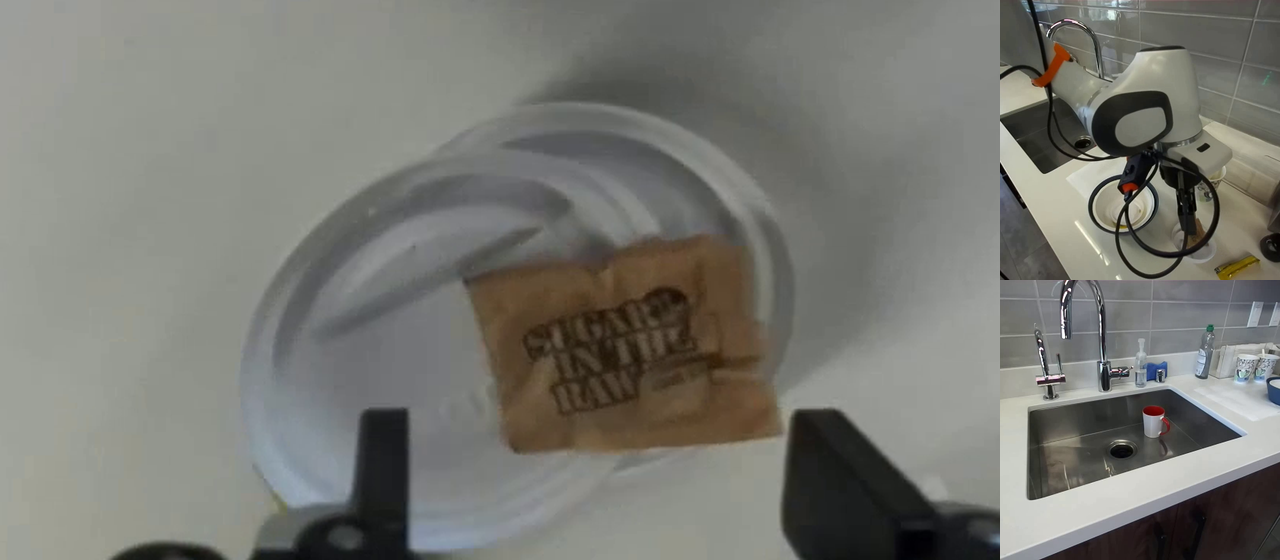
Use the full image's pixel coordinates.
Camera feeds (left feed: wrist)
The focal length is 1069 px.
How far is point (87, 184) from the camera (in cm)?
25.0
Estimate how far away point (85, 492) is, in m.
0.303
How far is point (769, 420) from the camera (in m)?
0.224
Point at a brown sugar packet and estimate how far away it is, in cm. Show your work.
Position in the image: (630, 347)
Edge pixels: (493, 379), (763, 328)
Size in pixels = √((763 - 493)² + (379 - 328)²) = 275 px
Real size ≈ 5.8 cm
Distance from the camera = focal length × real size / size in pixels = 1069 × 5.8 / 275 = 22.5 cm
